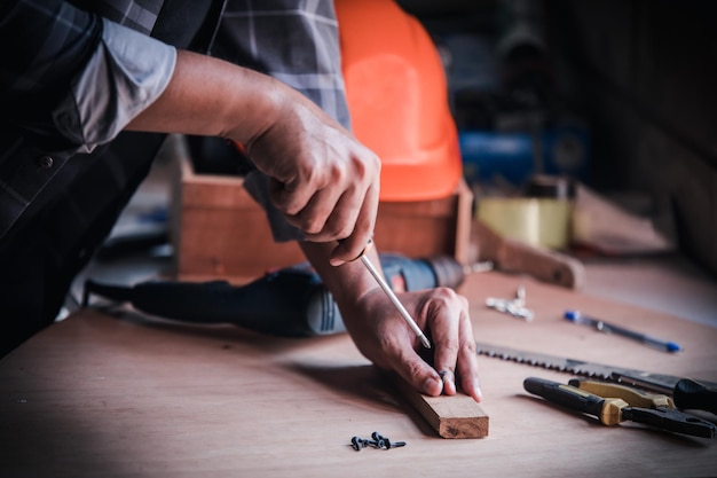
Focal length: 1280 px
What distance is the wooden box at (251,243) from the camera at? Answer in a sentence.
That's 1.55 meters.
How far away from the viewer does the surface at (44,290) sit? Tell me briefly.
1.37 meters from the camera.
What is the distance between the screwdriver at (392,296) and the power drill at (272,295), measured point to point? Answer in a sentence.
I get 0.20 meters.
